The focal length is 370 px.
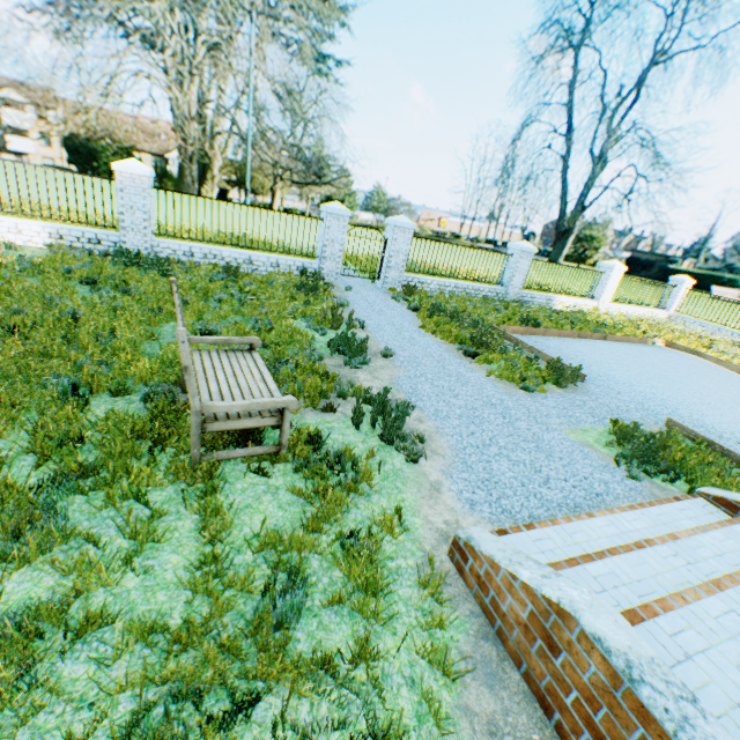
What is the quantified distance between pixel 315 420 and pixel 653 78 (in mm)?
74854

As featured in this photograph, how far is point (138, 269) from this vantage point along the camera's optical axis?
897cm

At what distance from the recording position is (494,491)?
4.05 metres

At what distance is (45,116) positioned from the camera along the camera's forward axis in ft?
145

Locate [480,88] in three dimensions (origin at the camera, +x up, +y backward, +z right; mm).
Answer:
(43183, -56750, 16936)

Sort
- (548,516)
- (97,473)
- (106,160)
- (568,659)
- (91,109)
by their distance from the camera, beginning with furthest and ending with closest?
(106,160) → (91,109) → (548,516) → (97,473) → (568,659)

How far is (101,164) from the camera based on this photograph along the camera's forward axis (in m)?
49.3

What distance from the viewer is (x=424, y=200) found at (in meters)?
65.5

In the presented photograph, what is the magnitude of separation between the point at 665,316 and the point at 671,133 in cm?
5583

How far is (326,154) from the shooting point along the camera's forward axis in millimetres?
60000

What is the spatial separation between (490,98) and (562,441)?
69544mm

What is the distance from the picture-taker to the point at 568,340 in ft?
36.1

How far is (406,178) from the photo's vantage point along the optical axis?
2506 inches

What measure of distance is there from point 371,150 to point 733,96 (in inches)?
1972

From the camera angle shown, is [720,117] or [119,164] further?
[720,117]

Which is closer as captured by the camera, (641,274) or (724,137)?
(724,137)

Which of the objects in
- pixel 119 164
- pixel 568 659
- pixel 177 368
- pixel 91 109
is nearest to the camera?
pixel 568 659

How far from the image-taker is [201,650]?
2176 mm

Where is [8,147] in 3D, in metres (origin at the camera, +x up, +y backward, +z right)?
(26.26, -43.66, -42.63)

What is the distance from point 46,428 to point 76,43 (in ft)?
207

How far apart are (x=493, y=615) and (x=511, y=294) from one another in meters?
14.8

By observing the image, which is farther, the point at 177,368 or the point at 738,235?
the point at 738,235

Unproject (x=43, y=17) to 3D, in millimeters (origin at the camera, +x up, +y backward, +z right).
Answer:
(38538, -40500, -35754)
